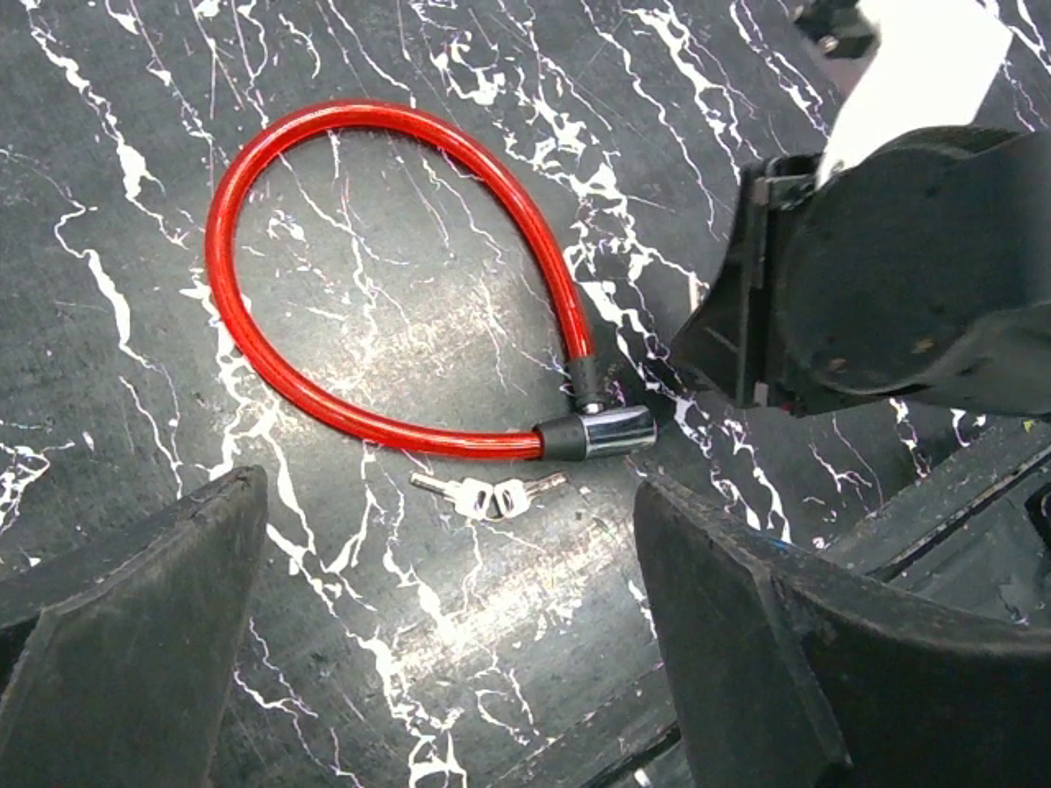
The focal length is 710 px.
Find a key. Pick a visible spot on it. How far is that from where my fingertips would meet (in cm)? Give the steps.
Where the fingertips would meet: at (446, 485), depth: about 14.9 cm
Key: at (468, 493), depth: about 35.2 cm
Ahead = object depth - fingertip depth = 35.2 - 14.9 = 20.3 cm
Right of the fingertips: about 0.8 cm
Down from the fingertips: about 2.8 cm
Straight-line distance = sqrt(ahead^2 + right^2 + down^2) = sqrt(20.3^2 + 0.8^2 + 2.8^2) = 20.5 cm
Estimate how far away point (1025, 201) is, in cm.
13.1
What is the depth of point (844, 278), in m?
0.164
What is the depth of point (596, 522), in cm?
36.7
